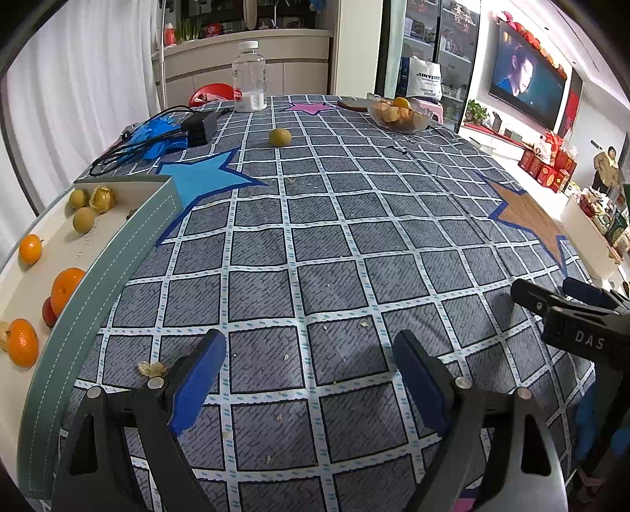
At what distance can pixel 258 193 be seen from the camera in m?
0.203

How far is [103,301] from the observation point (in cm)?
11.6

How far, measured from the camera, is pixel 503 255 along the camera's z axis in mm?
168

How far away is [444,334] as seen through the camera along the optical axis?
123 millimetres

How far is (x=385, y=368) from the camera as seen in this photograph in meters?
0.111

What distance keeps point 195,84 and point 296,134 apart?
1358 mm

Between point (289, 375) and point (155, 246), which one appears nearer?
point (289, 375)

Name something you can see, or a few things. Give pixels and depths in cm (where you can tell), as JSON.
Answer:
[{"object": "television", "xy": [528, 83]}, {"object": "shallow tray", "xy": [102, 276], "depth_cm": 11.4}, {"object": "black power adapter", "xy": [199, 127], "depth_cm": 27.0}, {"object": "grey checked cloth", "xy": [315, 244], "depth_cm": 16.6}, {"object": "clear plastic bottle", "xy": [249, 77]}]

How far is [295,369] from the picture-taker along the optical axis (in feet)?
0.365

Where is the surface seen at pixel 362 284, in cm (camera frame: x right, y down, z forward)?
(3.2, 1.0, 14.5)

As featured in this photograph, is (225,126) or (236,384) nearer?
(236,384)

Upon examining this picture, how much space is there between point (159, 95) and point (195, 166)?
4.734ft

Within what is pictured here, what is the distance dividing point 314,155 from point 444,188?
0.154 metres

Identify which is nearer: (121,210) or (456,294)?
(456,294)

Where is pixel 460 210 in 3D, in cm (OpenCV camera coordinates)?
(15.2, -5.9, 20.4)

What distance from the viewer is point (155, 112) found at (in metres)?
1.059

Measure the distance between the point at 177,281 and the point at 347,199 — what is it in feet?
0.492

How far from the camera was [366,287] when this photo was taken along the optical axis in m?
0.144
